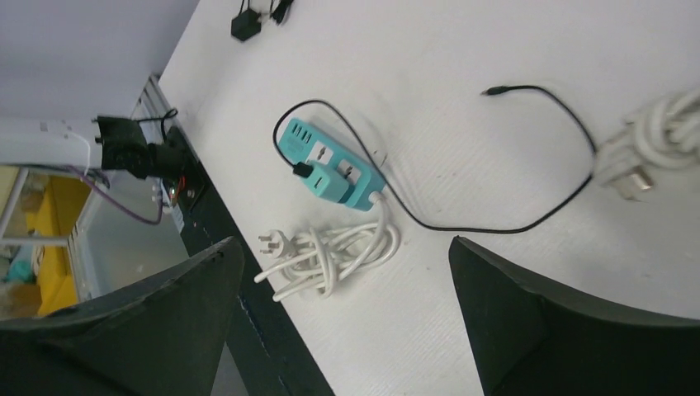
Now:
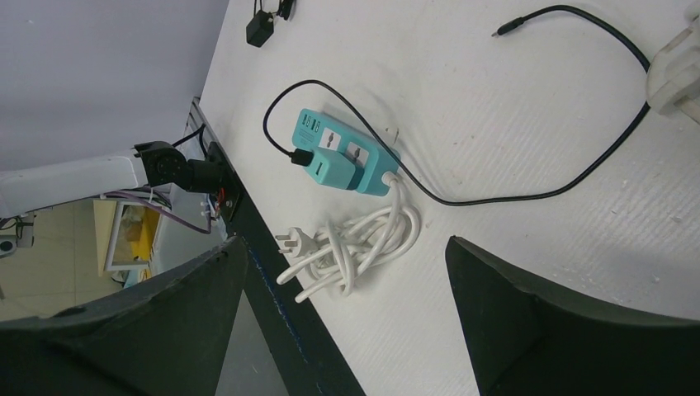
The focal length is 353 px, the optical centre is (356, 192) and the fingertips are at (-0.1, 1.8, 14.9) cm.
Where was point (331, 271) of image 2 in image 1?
[308, 274]
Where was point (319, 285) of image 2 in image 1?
[300, 287]
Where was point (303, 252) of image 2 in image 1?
[283, 254]
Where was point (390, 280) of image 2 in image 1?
[365, 287]
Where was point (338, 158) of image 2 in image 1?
[334, 174]
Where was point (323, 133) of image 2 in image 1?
[315, 145]
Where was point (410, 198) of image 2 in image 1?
[392, 217]
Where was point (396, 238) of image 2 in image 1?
[378, 250]
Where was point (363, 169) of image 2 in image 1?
[354, 186]
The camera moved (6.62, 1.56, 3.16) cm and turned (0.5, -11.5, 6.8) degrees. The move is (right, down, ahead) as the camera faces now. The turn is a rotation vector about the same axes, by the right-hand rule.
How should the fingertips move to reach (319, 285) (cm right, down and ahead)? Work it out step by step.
Same point in image 1: (300, 287)
Lens distortion: small
With the camera's turn undone = (300, 287) rotated by (-0.5, 11.5, -6.8) degrees = (383, 291)
Parallax in x = 383 − 319 = 64 px
Pixels from centre = 383 − 356 = 27 px
Depth = (focal length × move right − pixels from centre × move ahead) / parallax = (353 × 6.62 − 27 × 3.16) / 64 = (2336.86 − 85.32) / 64 = 2251.54 / 64 = 35.2 cm
Right of the camera = (x − centre x) × depth / focal length = (319 − 356) × 35.2 / 353 = -3.7 cm
Down from the camera = (y − centre y) × depth / focal length = (285 − 192) × 35.2 / 353 = 9.3 cm
Offset = (right, down, depth) − fingertips = (-3.7, 9.3, 35.2) − (-0.1, 1.8, 14.9) = (-3.6, 7.5, 20.3) cm
Is that point where the fingertips would close? no
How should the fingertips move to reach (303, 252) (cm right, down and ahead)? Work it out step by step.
Same point in image 1: (283, 254)
Lens distortion: small
With the camera's turn undone = (283, 254) rotated by (-0.5, 11.5, -6.8) degrees = (362, 260)
Parallax in x = 362 − 303 = 59 px
Pixels from centre = 362 − 356 = 6 px
Depth = (focal length × move right − pixels from centre × move ahead) / parallax = (353 × 6.62 − 6 × 3.16) / 59 = (2336.86 − 18.96) / 59 = 2317.9 / 59 = 39.3 cm
Right of the camera = (x − centre x) × depth / focal length = (303 − 356) × 39.3 / 353 = -5.9 cm
Down from the camera = (y − centre y) × depth / focal length = (252 − 192) × 39.3 / 353 = 6.7 cm
Offset = (right, down, depth) − fingertips = (-5.9, 6.7, 39.3) − (-0.1, 1.8, 14.9) = (-5.8, 4.9, 24.4) cm
Is that point where the fingertips would close? no
